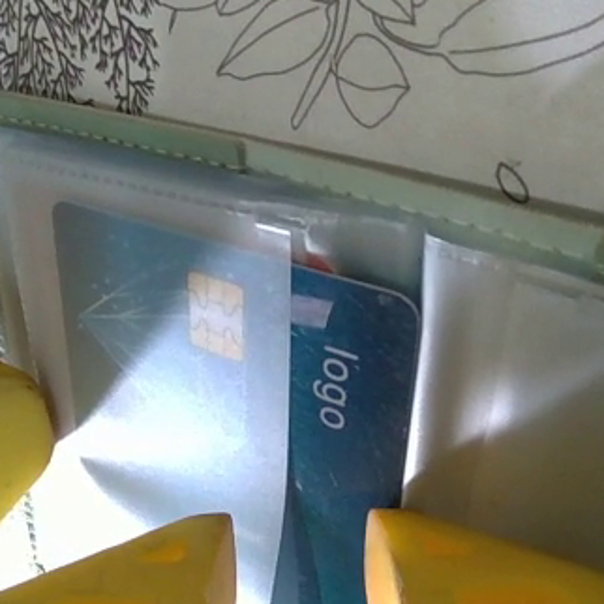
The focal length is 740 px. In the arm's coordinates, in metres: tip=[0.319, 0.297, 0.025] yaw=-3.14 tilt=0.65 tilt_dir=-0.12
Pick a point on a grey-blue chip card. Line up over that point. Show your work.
Grey-blue chip card: at (162, 346)
Going straight down, the gripper lands at: (337, 515)
Gap right in the picture ≈ -0.030 m
Gap up in the picture ≈ 0.017 m
Picture right, in the arm's axes = (cos(yaw), sin(yaw)) = (cos(-3.14), sin(-3.14)) = (-1.000, -0.002)
Picture up, in the arm's axes = (-sin(yaw), cos(yaw)) = (0.002, -1.000)
Move = gap right × picture right + gap up × picture up = -0.030 × (-1.000, -0.002) + 0.017 × (0.002, -1.000) = (0.030, -0.017) m
New position = tip + move = (0.319, 0.297) + (0.030, -0.017) = (0.349, 0.280) m
Length of the move = √(0.030² + (-0.017)²) = 0.034 m
Lined up before moving (within 0.02 m)? 0.034 ≥ 0.02, so no
